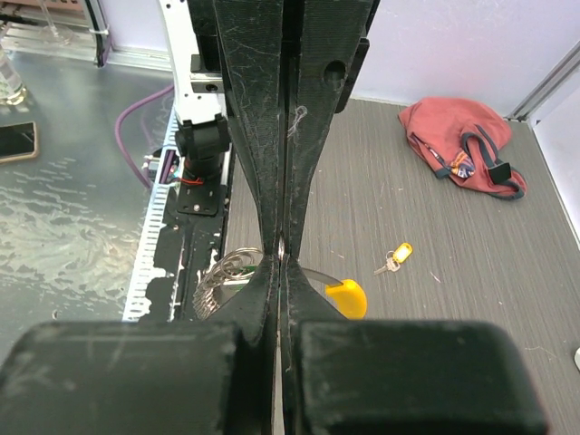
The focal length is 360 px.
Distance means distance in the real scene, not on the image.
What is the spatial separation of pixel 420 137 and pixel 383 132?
0.081m

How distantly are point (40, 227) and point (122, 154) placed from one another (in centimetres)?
18.5

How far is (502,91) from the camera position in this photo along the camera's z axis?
851 mm

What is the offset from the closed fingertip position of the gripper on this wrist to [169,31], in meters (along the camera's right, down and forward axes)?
(-0.141, -0.253, 0.287)

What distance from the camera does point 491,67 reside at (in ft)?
2.617

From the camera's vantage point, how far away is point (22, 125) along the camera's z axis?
63.4cm

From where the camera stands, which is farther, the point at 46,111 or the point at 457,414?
the point at 46,111

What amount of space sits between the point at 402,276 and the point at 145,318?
0.423 meters

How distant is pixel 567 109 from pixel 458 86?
0.775ft

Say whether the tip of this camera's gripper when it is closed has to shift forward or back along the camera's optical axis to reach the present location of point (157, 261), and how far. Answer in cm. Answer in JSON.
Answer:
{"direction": "forward", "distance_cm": 41.5}

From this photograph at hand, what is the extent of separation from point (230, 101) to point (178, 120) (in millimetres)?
402

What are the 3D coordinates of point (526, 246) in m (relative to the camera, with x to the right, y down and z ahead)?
(0.469, 0.048, 0.686)

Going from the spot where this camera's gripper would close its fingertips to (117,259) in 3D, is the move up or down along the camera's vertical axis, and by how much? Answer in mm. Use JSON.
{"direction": "down", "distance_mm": 42}

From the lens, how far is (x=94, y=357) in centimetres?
3.2

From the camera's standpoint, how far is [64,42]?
76.1 centimetres

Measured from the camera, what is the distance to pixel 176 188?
62.9 centimetres

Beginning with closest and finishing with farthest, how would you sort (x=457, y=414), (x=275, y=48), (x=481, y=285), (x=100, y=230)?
(x=457, y=414) → (x=275, y=48) → (x=100, y=230) → (x=481, y=285)

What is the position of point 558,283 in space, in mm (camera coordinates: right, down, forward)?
(510, 115, 656)

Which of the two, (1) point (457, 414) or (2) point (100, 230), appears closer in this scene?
(1) point (457, 414)

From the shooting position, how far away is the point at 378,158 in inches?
29.06

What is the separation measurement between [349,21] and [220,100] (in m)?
0.437

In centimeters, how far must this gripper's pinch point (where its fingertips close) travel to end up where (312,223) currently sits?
49.5

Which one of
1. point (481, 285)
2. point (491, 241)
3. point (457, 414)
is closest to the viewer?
point (457, 414)

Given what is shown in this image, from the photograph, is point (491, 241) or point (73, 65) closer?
point (491, 241)

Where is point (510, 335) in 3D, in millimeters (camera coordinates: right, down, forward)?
(380, 192, 593)

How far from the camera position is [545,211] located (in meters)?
0.736

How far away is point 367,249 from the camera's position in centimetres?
63.2
